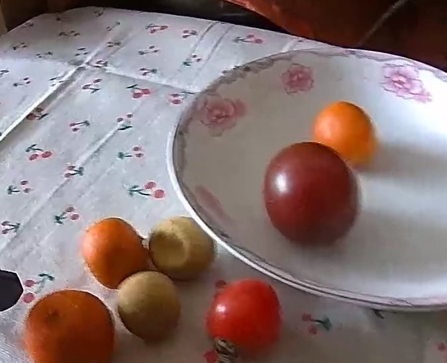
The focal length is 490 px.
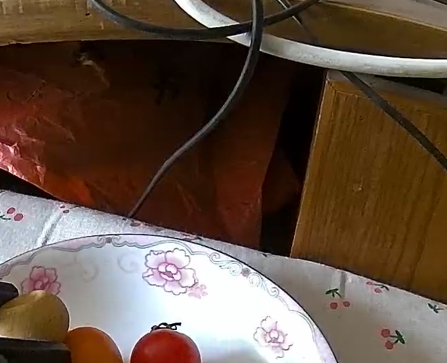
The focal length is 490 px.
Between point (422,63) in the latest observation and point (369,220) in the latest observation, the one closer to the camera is point (422,63) in the latest observation.
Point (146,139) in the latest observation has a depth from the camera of 335 mm.
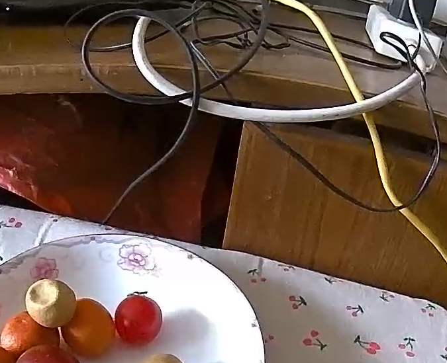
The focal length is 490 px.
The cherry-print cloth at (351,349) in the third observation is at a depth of 293 mm.
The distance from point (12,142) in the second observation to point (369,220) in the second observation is 214 mm.
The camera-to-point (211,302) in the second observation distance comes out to 215 mm.
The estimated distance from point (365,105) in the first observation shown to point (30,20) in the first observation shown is 305 mm.
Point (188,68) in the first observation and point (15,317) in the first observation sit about 203 mm from each other.
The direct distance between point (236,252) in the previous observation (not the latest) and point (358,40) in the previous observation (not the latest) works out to 123 mm.
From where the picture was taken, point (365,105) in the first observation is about 280 mm away.
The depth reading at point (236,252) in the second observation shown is 251 mm.
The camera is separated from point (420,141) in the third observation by 312 mm.
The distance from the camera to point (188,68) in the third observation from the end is 331 mm.
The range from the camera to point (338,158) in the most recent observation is 308 mm.
